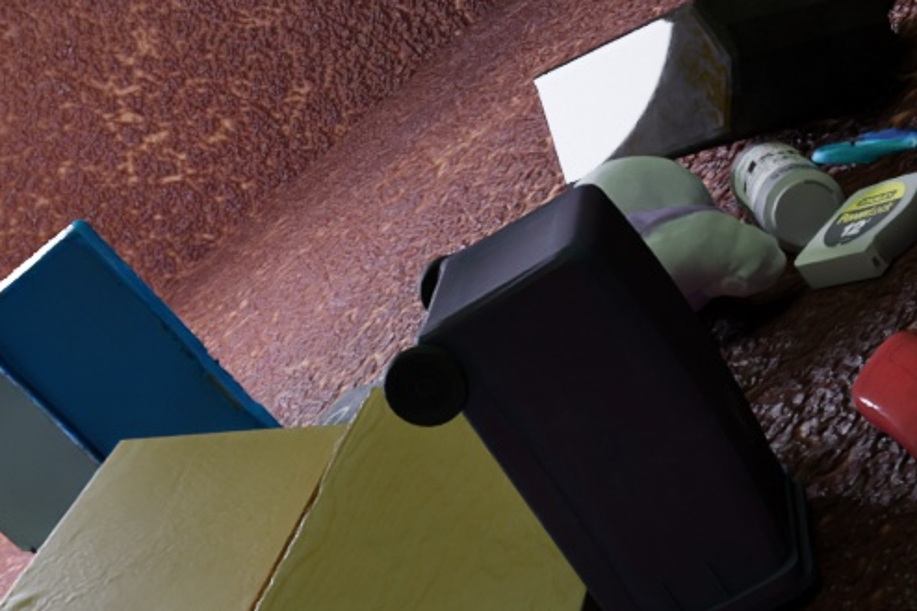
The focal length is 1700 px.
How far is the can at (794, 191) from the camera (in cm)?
91.6
